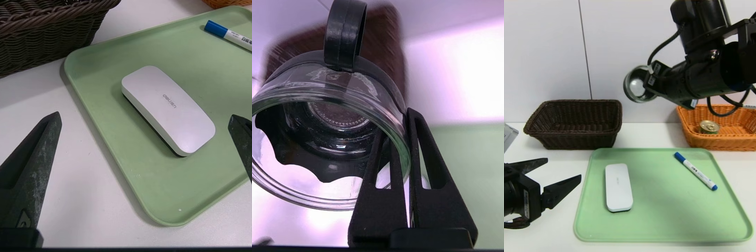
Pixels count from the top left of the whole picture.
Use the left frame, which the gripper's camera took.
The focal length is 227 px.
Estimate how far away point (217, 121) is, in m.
0.308
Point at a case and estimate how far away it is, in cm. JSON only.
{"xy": [168, 108], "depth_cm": 27.0}
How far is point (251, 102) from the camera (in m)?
0.333
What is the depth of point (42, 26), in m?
0.239
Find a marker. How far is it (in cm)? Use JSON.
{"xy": [244, 41], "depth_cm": 38.0}
